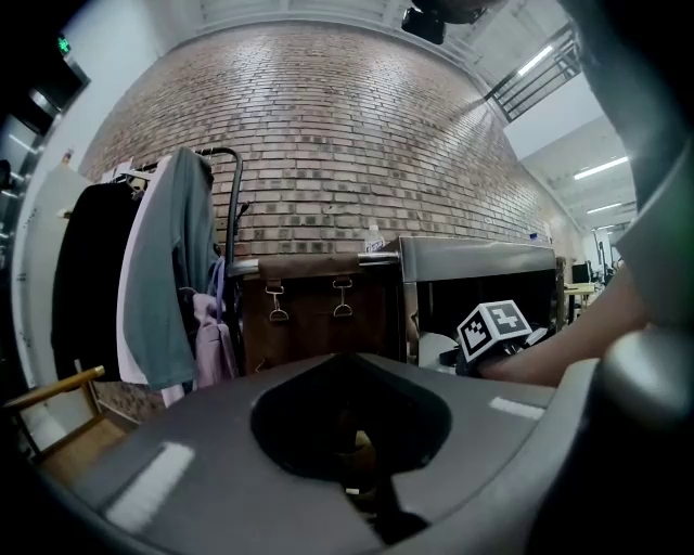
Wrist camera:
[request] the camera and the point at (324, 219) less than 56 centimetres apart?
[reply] no
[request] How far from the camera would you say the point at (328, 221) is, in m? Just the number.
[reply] 0.706
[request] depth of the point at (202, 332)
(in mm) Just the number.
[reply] 275
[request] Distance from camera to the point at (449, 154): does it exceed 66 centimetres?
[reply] yes
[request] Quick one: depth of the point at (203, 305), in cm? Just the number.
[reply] 30.2
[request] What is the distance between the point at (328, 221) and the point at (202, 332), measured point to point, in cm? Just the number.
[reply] 60.8
